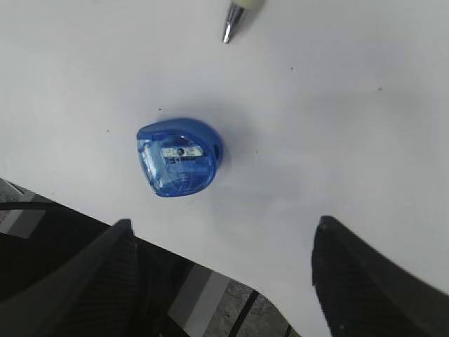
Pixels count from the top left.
Operator: how wide the blue pencil sharpener is, in mm?
Robot: 41 millimetres
